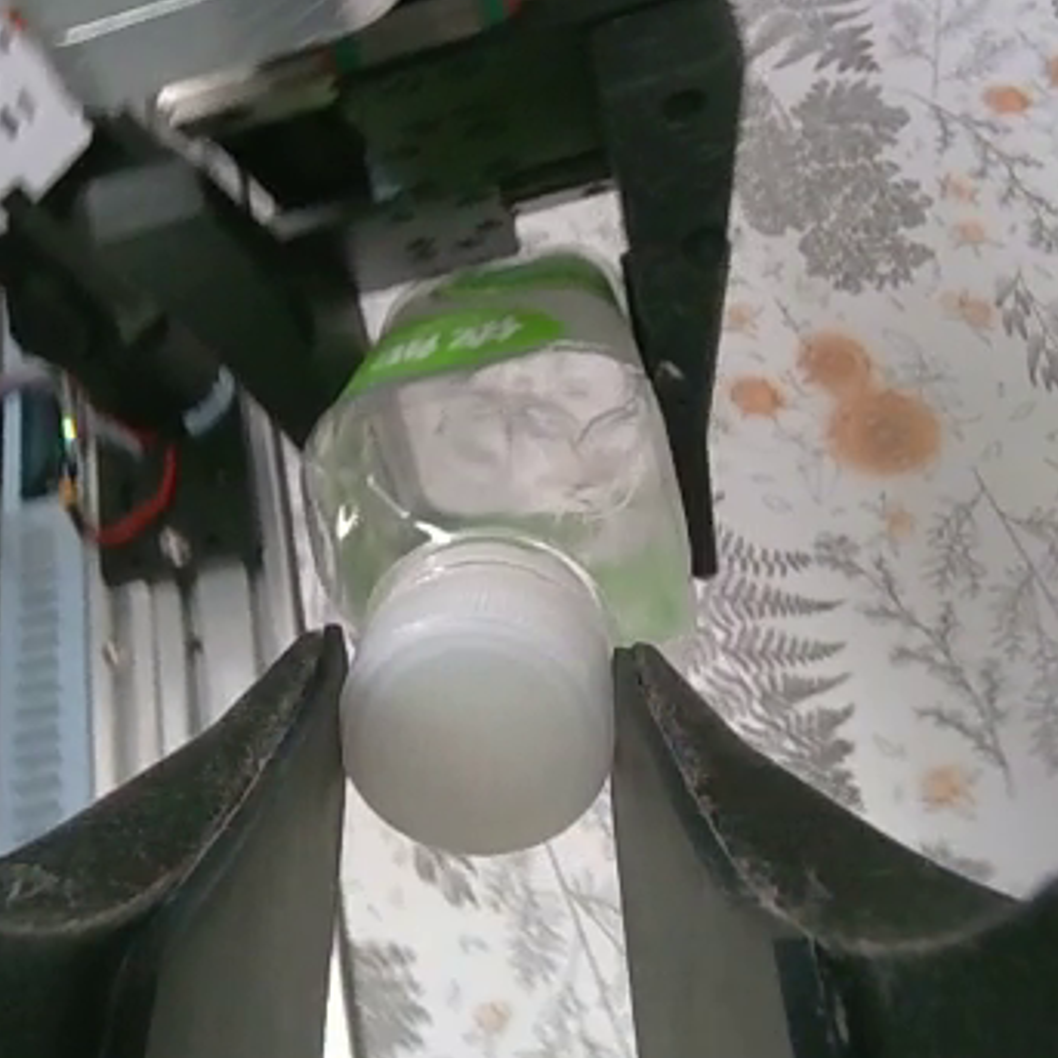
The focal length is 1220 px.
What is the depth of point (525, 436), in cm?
17.1
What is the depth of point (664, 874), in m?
0.096
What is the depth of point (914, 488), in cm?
49.4
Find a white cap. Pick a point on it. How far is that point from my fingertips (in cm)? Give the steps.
Where the fingertips would meet: pixel (482, 663), depth ≈ 14.9 cm
White cap: pixel (476, 701), depth ≈ 13.5 cm
Forward = object depth − fingertip depth = 13.5 − 14.9 = -1.4 cm
Right of the fingertips ≈ 0.0 cm
Down from the fingertips ≈ 0.3 cm
Total distance = √(forward² + right² + down²) = √((-1.4)² + 0.0² + 0.3²) = 1.4 cm
